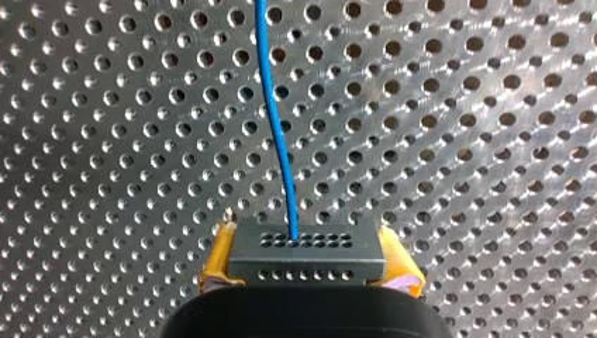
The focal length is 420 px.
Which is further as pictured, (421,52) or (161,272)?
(161,272)

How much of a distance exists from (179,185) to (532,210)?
8.34 inches

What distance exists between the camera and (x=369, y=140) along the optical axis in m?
0.245

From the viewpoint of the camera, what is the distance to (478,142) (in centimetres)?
23.4

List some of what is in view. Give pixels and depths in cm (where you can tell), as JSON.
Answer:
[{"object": "connector", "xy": [306, 242], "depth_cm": 11.7}, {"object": "blue cable", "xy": [279, 127]}]

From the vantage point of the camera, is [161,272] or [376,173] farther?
[161,272]

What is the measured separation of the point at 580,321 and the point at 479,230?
0.316 ft

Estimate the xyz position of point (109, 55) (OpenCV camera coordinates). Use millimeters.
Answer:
(-107, -70, 238)

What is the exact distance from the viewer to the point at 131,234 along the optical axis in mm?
288

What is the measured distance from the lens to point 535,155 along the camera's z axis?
0.773ft

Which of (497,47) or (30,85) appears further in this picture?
(30,85)

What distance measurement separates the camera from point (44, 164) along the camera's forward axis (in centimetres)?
27.4

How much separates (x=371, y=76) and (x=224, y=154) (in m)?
0.096

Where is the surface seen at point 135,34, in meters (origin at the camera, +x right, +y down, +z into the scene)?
(-0.089, -0.079, 0.231)

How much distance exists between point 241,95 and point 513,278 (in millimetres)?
201

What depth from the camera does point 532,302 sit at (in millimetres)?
272

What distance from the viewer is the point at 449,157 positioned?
23.9 cm

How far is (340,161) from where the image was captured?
0.813ft
